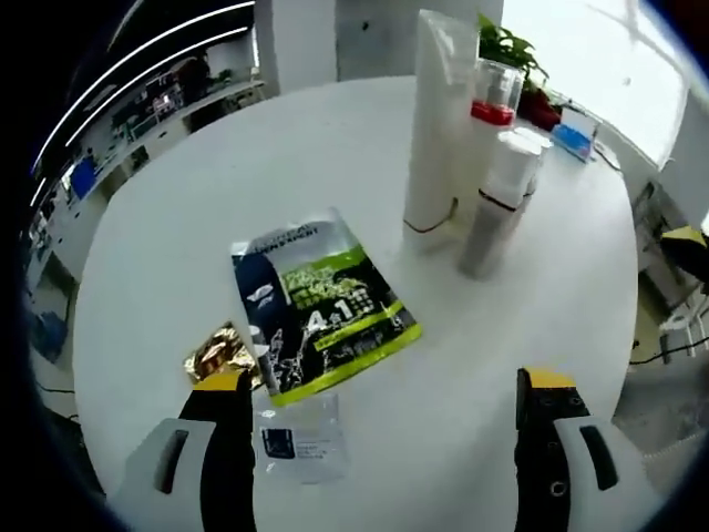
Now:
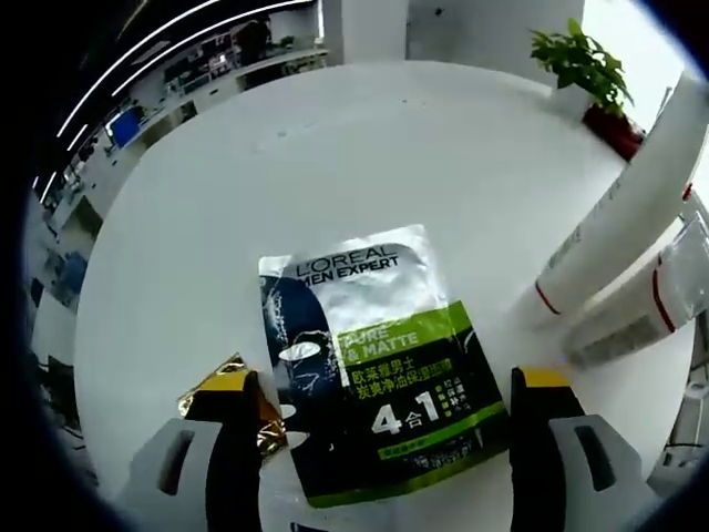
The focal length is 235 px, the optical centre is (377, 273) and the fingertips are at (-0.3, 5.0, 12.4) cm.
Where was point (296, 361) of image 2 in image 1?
[259, 300]
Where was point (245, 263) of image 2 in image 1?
[217, 251]
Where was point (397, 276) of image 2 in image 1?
[317, 238]
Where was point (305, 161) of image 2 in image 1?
[253, 180]
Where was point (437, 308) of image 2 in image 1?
[345, 251]
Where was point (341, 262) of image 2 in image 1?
[282, 237]
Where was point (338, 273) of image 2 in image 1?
[280, 243]
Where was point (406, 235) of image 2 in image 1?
[322, 215]
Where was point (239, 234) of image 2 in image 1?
[211, 236]
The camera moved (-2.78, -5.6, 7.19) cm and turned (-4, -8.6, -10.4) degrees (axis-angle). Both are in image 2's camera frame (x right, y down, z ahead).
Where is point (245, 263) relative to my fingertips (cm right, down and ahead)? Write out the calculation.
Match in image 1: (217, 251)
Lens distortion: too large to triangulate
Estimated depth ≈ 15.4 cm
Right of the camera ≈ -9.7 cm
Down from the camera ≈ -0.7 cm
From the fingertips = (right, down, depth) - fingertips = (-9.7, -0.7, 15.4) - (-0.3, 5.0, 12.4) = (-9.4, -5.7, 3.0) cm
If I closed now, would that point be between the fingertips? no
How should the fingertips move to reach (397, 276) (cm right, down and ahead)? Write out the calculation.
Match in image 1: (317, 238)
Lens distortion: small
With the camera's turn undone = (317, 238) rotated by (4, 8.6, 10.4) degrees = (361, 215)
Shift in y = 215 - 276 = -61 px
Pixels from centre = 215 - 273 = -58 px
Depth = (focal length * move down - pixels from centre * move ahead) / shift = (235 * (-5.6) - (-58) * 7.19) / (-61) = (-1316 - (-417.02)) / (-61) = -898.98 / (-61) = 14.7 cm
Right of the camera = (x - centre x) * depth / focal length = (397 - 377) * 14.7 / 235 = 1.3 cm
Down from the camera = (y - centre y) * depth / focal length = (276 - 273) * 14.7 / 235 = 0.2 cm
From the fingertips = (right, down, depth) - fingertips = (1.3, 0.2, 14.7) - (-0.3, 5.0, 12.4) = (1.6, -4.8, 2.3) cm
If I closed now, would that point be between the fingertips? no
